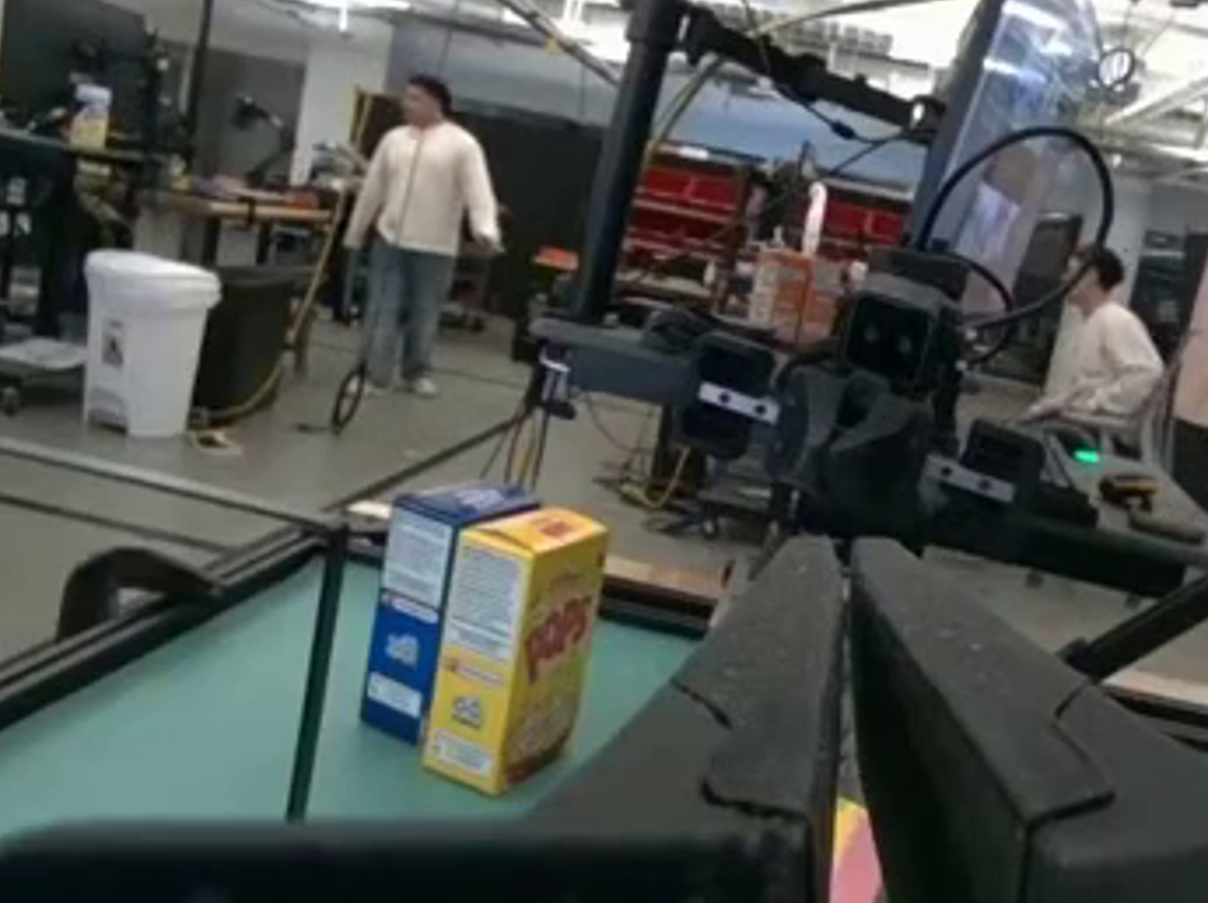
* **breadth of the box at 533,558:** 71 mm
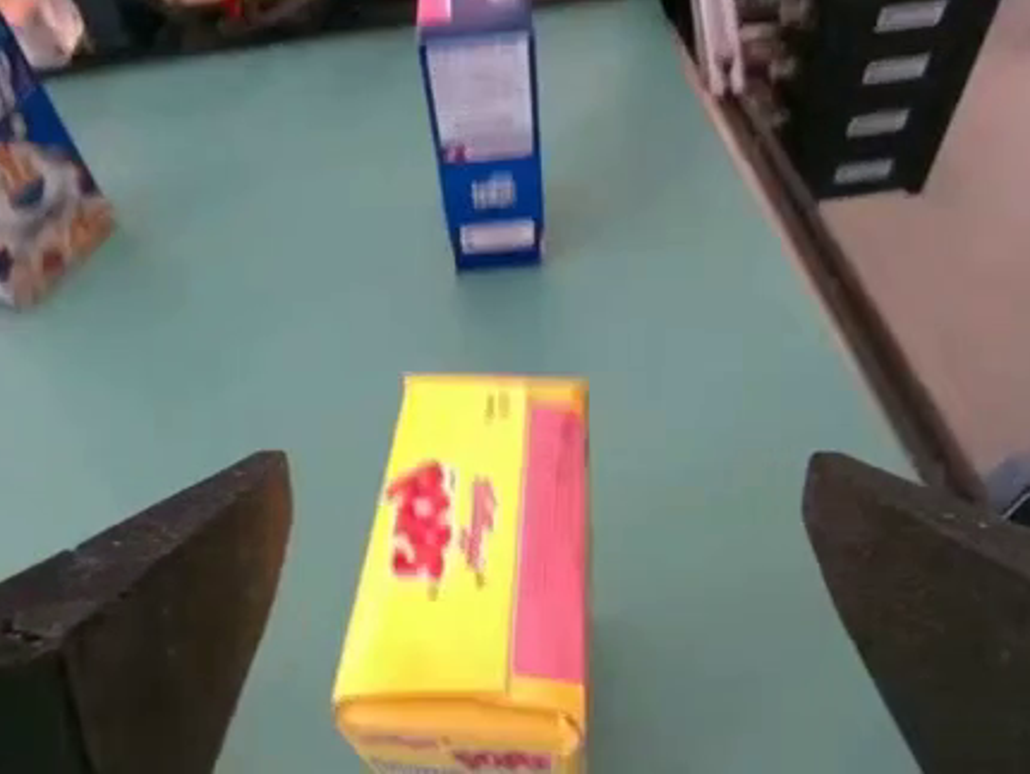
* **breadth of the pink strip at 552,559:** 12 mm
